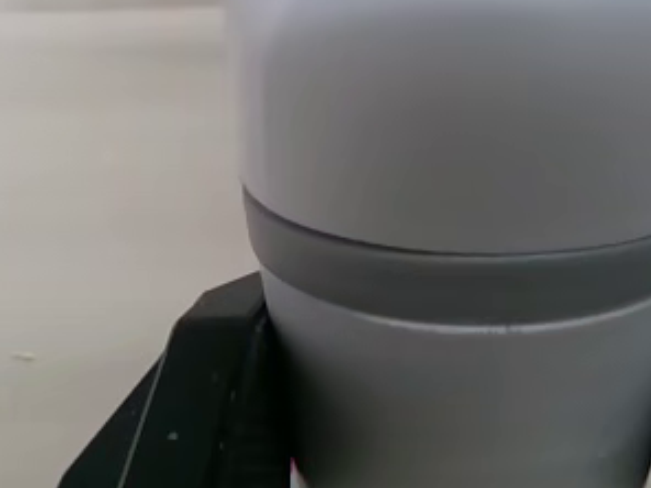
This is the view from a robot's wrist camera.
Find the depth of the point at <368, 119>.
62 mm.

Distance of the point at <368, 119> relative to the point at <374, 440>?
30 mm.

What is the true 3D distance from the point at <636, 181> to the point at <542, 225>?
8 mm.

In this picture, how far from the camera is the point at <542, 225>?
63 mm.

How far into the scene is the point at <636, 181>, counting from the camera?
63 mm.

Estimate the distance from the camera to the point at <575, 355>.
68 mm.

